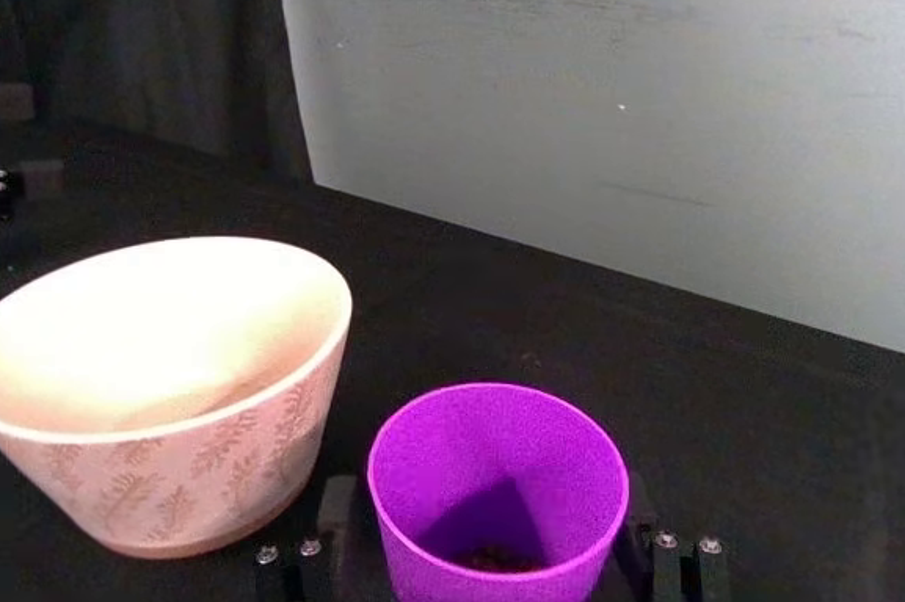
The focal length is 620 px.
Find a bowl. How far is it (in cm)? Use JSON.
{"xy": [160, 361], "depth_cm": 28.0}
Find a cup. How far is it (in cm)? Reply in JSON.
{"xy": [496, 491], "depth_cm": 16.4}
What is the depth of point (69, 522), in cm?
23.9
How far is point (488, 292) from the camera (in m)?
0.394
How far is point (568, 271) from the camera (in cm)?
41.2
